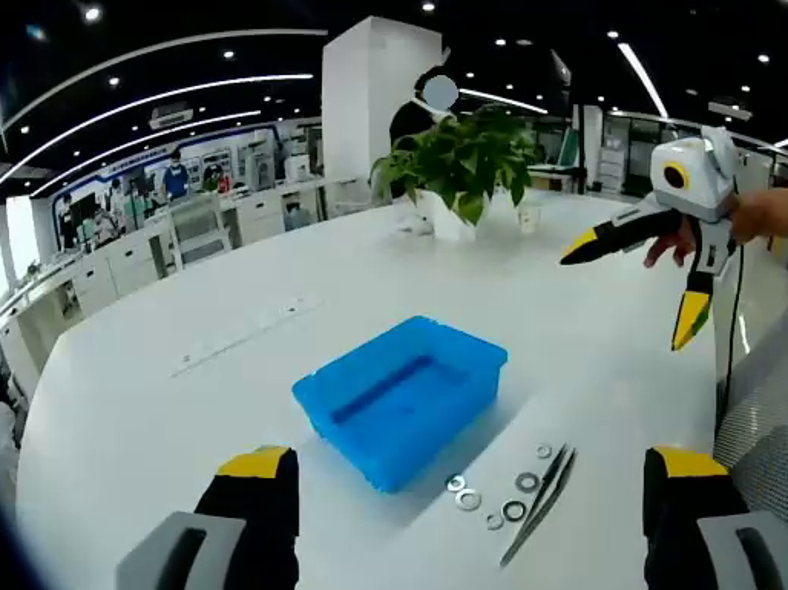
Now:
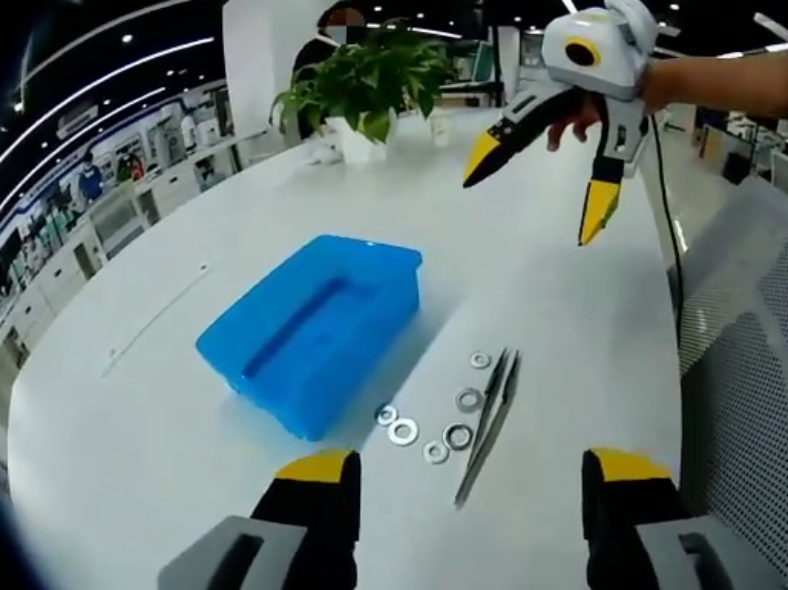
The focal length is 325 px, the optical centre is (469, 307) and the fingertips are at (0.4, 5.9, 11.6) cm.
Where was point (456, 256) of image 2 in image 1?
[532, 349]
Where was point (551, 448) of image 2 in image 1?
[588, 529]
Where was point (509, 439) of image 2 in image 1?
[556, 518]
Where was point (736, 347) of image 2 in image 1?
[763, 459]
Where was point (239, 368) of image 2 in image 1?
[328, 416]
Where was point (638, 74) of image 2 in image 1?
[721, 197]
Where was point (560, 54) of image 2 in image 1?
[660, 177]
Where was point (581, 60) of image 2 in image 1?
[675, 182]
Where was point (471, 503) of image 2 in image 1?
[514, 564]
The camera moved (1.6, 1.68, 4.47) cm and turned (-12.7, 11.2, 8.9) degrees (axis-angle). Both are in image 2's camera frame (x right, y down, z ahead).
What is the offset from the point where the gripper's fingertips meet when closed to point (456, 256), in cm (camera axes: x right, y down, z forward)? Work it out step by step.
Same point in image 1: (532, 349)
Lens distortion: too large to triangulate
Depth by eye ≈ 35.0 cm
Right of the camera = (x − centre x) × depth / focal length = (456 − 469) × 35.0 / 325 = -1.4 cm
Down from the camera = (y − centre y) × depth / focal length = (256 − 307) × 35.0 / 325 = -5.5 cm
Offset = (right, down, depth) − fingertips = (-1.4, -5.5, 35.0) − (0.4, 5.9, 11.6) = (-1.8, -11.4, 23.4) cm
Between the fingers? no
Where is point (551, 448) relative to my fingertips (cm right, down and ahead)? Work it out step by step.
Same point in image 1: (588, 529)
Lens distortion: too large to triangulate
Depth by eye ≈ 18.4 cm
Right of the camera ≈ 5.1 cm
Down from the camera ≈ 8.8 cm
Offset = (right, down, depth) − fingertips = (5.1, 8.8, 18.4) − (0.4, 5.9, 11.6) = (4.7, 2.9, 6.8) cm
Between the fingers? no
